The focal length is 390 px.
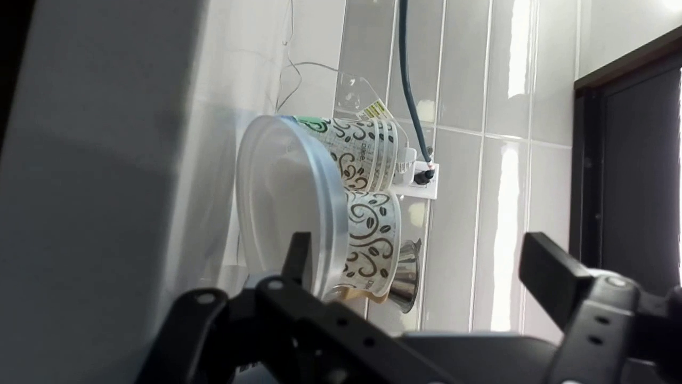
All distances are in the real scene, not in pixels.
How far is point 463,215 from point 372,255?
525 millimetres

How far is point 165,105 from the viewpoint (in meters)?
0.10

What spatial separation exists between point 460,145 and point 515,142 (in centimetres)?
12.0

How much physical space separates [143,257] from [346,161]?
29.9 cm

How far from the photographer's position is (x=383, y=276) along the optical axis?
291 mm

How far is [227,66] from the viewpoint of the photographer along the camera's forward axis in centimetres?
14.7

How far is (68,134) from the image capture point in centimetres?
9.2

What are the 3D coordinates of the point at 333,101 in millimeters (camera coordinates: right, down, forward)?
(-19, -169, 711)

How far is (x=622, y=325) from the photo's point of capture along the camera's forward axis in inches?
3.53

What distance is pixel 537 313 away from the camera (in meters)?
0.78

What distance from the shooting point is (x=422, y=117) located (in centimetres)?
75.9

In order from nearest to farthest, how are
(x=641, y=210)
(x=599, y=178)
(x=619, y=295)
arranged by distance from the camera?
(x=619, y=295)
(x=641, y=210)
(x=599, y=178)

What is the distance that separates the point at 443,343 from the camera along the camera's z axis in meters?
0.09

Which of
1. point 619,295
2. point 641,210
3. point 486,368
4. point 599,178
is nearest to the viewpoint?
point 486,368

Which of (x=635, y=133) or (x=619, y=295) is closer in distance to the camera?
(x=619, y=295)

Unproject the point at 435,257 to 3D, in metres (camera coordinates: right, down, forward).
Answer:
(0.176, 0.121, 0.752)

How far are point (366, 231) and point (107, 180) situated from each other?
0.21 meters

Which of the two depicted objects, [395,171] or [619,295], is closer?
[619,295]

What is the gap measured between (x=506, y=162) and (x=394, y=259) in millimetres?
589

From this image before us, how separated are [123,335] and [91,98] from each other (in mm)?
57

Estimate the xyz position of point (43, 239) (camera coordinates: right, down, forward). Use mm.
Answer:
(-68, 10, 89)

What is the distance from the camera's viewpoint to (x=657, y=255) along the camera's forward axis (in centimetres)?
65.5

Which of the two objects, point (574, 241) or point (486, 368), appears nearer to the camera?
point (486, 368)
